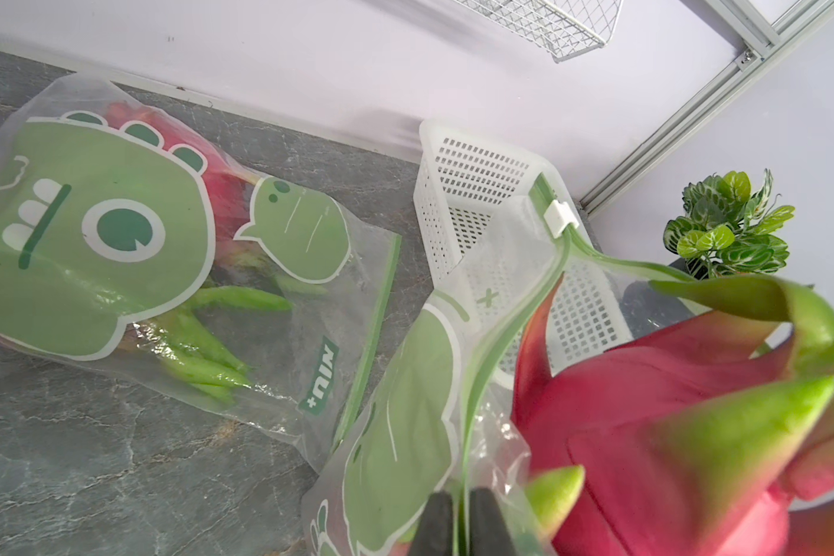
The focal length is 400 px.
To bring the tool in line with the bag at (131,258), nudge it left.
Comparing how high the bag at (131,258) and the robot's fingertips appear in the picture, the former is higher.
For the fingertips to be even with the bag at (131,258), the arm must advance 19.1 centimeters.
